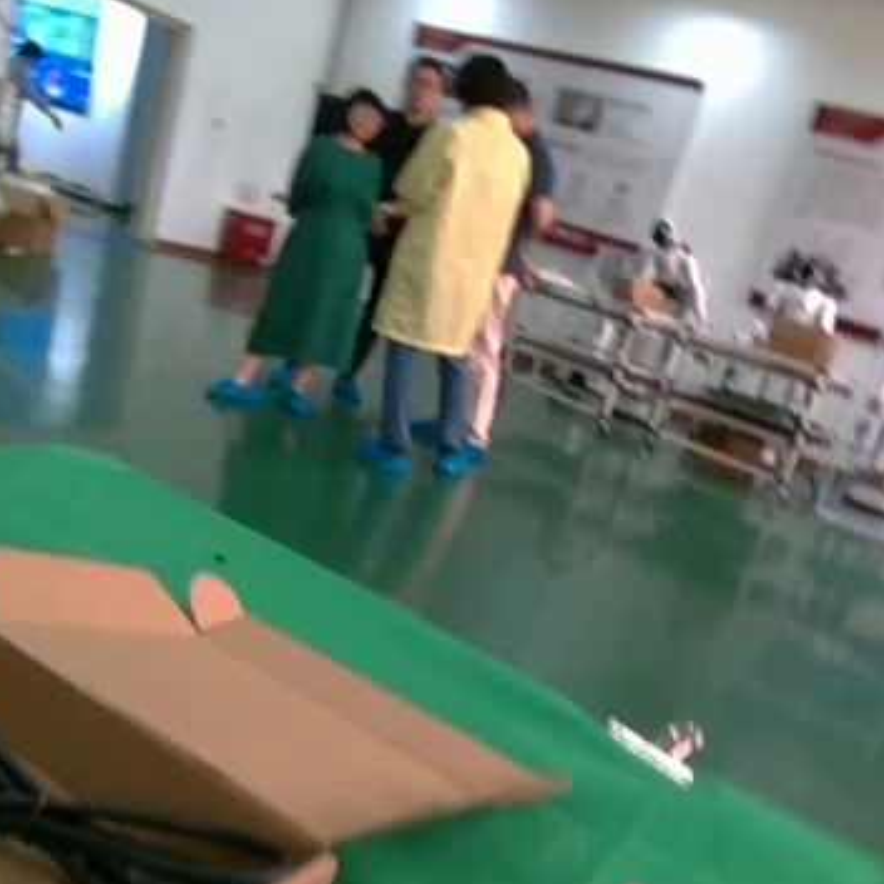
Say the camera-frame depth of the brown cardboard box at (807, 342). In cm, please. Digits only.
474.3

